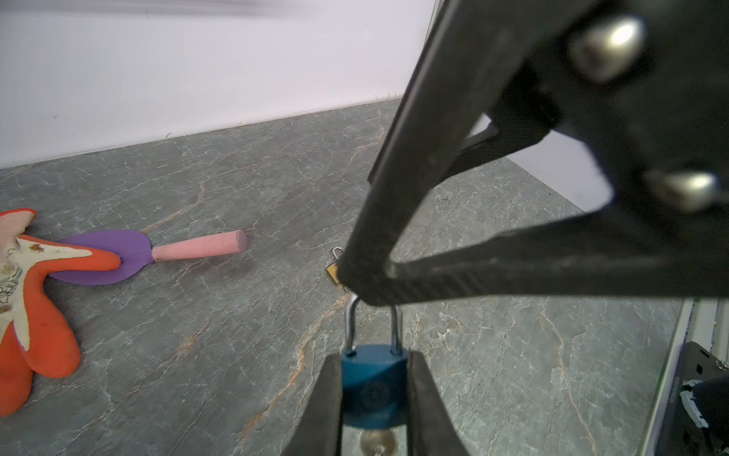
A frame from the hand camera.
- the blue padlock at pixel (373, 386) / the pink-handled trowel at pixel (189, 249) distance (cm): 31
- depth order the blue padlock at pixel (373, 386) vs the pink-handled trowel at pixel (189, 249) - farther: pink-handled trowel
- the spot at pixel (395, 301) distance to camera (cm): 7
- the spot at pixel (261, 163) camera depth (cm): 45
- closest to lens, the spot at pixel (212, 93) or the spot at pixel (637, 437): spot at pixel (637, 437)
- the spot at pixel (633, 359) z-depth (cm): 33
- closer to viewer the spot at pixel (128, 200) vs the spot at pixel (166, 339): spot at pixel (166, 339)
